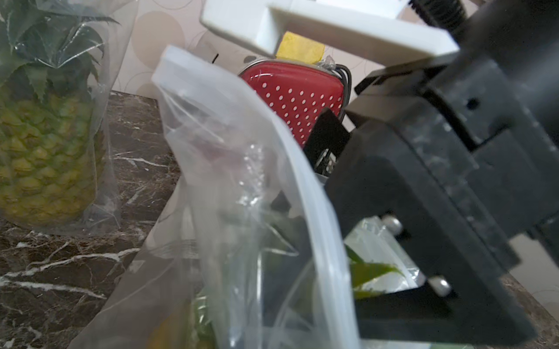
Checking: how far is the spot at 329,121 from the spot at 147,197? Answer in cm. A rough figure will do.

approx 30 cm

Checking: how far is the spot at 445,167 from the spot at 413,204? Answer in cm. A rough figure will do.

approx 1 cm

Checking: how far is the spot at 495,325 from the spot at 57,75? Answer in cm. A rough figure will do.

approx 27 cm

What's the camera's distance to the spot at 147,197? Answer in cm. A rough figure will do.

38 cm, roughly.

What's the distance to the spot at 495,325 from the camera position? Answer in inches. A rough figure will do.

The depth is 3 in.

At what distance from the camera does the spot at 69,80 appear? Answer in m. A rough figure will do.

0.21 m, roughly.

